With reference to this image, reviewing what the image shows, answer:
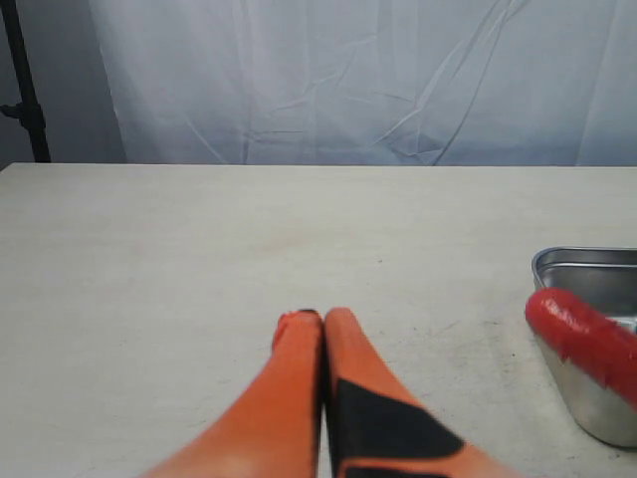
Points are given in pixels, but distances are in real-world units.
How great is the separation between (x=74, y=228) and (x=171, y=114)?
0.27m

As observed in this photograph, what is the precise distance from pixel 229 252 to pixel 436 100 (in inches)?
15.69

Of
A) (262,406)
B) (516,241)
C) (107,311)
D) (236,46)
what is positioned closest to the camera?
(262,406)

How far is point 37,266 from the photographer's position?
0.48 meters

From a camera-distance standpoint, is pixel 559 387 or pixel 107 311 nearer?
pixel 559 387

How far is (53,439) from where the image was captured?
318mm

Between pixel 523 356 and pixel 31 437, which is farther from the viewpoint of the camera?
pixel 523 356

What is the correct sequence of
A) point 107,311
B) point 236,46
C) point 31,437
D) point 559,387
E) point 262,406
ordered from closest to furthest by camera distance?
point 262,406
point 31,437
point 559,387
point 107,311
point 236,46

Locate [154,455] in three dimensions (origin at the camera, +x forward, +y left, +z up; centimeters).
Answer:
(30.8, 10.1, -14.8)

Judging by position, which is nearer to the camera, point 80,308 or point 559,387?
point 559,387

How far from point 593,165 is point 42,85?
841 millimetres

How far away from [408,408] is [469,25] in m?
0.69

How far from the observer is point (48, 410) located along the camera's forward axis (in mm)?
337

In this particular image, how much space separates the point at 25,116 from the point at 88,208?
0.24m

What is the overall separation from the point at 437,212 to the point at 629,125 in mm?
377

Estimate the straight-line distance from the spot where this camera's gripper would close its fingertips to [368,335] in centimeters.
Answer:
29.0

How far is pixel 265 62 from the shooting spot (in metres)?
0.70

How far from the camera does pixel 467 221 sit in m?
0.56

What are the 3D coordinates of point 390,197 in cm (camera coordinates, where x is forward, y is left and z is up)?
(61.0, -9.2, 2.4)

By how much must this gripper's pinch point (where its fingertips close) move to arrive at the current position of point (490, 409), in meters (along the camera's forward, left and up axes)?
(0.218, -0.117, -0.100)

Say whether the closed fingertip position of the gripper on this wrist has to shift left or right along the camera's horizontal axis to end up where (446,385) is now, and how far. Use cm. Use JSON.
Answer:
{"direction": "right", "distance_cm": 9.2}

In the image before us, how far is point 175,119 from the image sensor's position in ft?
2.45

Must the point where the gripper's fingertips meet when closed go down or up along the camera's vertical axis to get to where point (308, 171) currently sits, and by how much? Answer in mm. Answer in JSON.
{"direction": "up", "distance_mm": 94}

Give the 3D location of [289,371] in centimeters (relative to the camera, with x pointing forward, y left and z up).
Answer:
(8.6, 0.5, -2.7)

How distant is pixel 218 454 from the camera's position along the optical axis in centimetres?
6.2

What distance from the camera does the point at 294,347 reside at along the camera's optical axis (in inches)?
3.74

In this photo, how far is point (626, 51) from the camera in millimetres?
676
